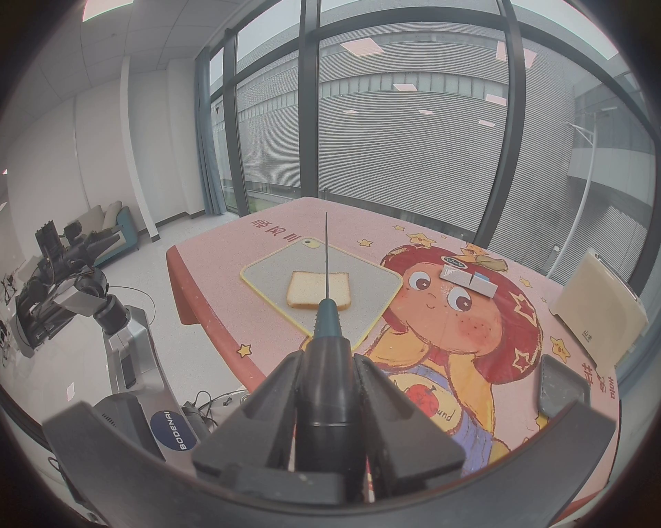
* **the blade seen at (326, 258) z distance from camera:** 0.361 m
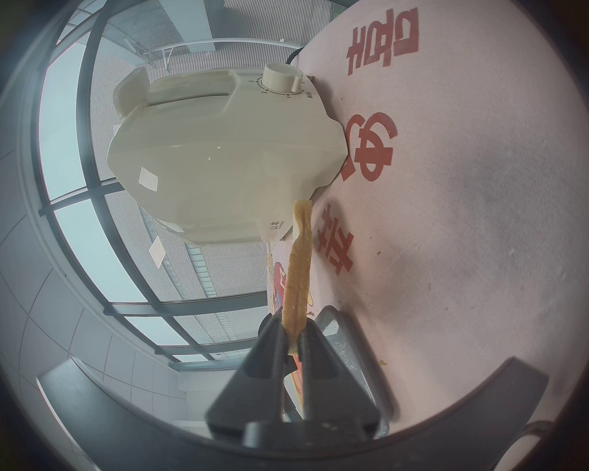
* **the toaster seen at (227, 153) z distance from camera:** 0.078 m
